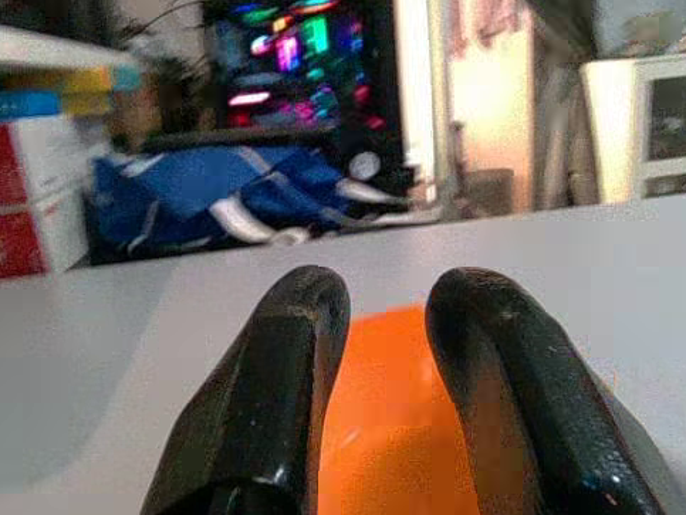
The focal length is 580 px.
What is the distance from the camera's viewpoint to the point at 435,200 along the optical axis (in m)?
0.899

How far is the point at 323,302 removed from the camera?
8.9 cm

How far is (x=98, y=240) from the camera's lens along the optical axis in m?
0.889

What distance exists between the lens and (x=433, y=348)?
0.103m

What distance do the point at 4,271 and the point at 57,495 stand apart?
1.779ft

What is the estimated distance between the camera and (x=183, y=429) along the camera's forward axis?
6.9 centimetres

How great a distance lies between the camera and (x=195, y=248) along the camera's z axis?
86.3 cm

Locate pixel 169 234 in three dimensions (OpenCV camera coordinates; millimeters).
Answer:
(-255, -33, 858)

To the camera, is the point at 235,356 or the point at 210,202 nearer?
the point at 235,356

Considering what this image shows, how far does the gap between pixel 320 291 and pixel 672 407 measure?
32.5 cm

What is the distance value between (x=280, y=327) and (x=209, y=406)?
1.4 cm

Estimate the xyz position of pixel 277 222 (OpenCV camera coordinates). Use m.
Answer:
(-0.100, -0.054, 0.893)

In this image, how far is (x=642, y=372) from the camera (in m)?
0.376

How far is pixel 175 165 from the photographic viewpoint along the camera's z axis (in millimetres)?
858

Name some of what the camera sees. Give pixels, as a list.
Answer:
- bowl (398,456)

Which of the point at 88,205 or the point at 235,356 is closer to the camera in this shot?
the point at 235,356

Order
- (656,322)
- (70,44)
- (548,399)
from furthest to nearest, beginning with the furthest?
(70,44), (656,322), (548,399)

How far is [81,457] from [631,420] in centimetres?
36.7
